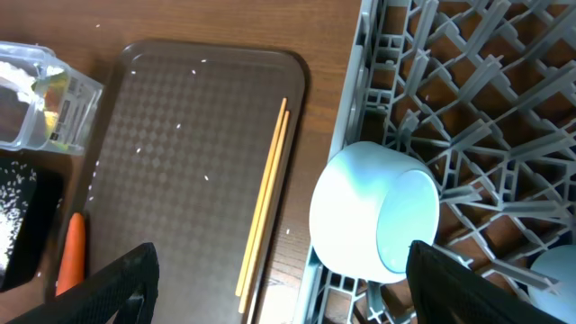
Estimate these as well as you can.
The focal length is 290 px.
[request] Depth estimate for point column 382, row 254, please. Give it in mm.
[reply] 207 millimetres
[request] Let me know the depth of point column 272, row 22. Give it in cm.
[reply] 39.0 centimetres
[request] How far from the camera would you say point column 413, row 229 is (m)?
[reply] 0.226 metres
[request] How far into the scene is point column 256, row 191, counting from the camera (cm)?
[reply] 35.1 centimetres
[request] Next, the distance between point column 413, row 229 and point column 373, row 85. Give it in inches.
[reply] 6.9 inches
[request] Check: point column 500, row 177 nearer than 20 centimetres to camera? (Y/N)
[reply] N
